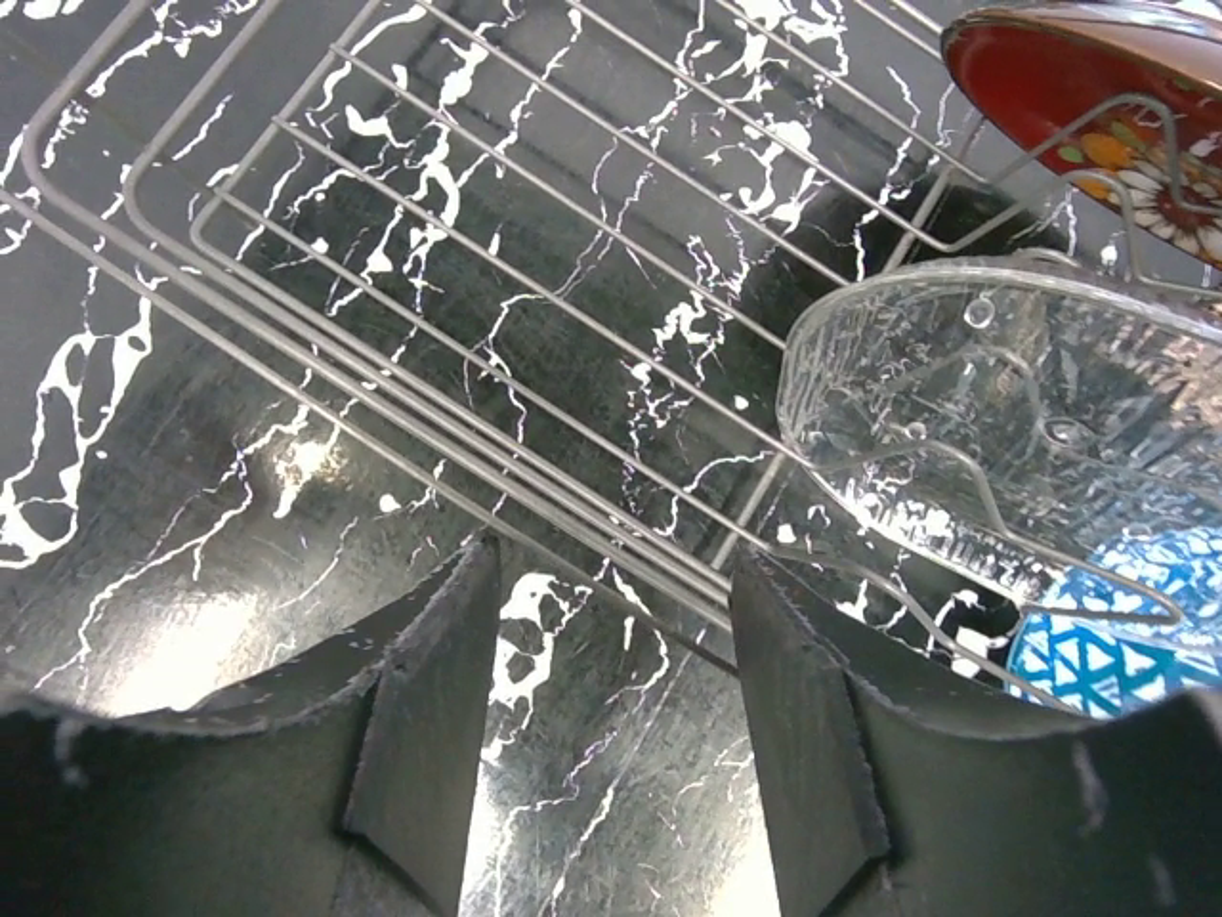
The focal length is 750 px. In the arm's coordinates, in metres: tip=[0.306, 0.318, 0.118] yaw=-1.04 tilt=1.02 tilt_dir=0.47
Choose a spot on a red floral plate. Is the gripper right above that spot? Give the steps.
Red floral plate: pixel (1033, 65)
Where the gripper would land: (583, 568)
Gap right in the image ≈ 0.119 m
Gap up in the image ≈ 0.135 m
Image right, in the arm's axes = (cos(yaw), sin(yaw)) = (cos(-1.04), sin(-1.04)) = (0.506, -0.862)
Image up, in the arm's axes = (-sin(yaw), cos(yaw)) = (0.862, 0.506)
Move = gap right × image right + gap up × image up = 0.119 × (0.506, -0.862) + 0.135 × (0.862, 0.506) = (0.177, -0.034) m
New position = tip + move = (0.306, 0.318) + (0.177, -0.034) = (0.483, 0.284) m
Distance to move = √(0.177² + (-0.034)²) = 0.180 m
Lined up (within 0.02 m)? 0.180 ≥ 0.02, so no
